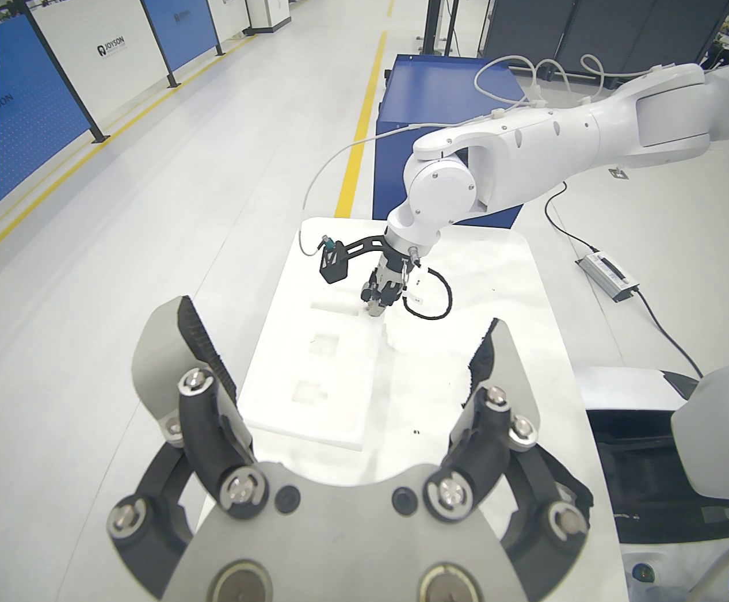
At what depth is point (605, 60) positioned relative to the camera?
294.1 cm

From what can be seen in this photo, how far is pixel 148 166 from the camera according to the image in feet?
6.92

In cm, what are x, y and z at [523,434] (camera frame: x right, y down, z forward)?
(4.7, 3.9, 8.0)

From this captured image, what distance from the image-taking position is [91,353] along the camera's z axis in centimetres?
115.1

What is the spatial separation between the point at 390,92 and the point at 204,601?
0.99 m

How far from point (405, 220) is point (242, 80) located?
4255mm

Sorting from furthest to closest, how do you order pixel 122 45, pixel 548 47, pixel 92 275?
pixel 548 47
pixel 122 45
pixel 92 275

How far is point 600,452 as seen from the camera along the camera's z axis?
72.6 centimetres

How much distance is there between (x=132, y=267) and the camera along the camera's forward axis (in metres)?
1.45

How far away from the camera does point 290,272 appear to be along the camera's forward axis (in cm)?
63.6

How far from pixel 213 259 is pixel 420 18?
6.21 metres

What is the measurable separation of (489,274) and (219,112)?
331.5 centimetres

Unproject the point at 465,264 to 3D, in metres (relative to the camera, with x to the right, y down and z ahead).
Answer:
(0.241, -0.087, 0.670)

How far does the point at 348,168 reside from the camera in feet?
6.72

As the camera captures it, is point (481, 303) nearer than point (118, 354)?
Yes

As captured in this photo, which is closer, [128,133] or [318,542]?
[318,542]

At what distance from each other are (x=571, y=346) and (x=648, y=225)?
1265 mm

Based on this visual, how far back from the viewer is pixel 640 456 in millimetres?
684

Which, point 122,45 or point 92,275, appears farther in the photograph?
point 122,45

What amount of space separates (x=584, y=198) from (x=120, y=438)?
2902 millimetres

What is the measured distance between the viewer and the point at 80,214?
1751 millimetres

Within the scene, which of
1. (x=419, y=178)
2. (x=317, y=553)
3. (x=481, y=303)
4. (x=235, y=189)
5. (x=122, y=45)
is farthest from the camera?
(x=122, y=45)

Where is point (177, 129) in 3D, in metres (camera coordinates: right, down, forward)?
(-1.815, -1.670, 2.505)
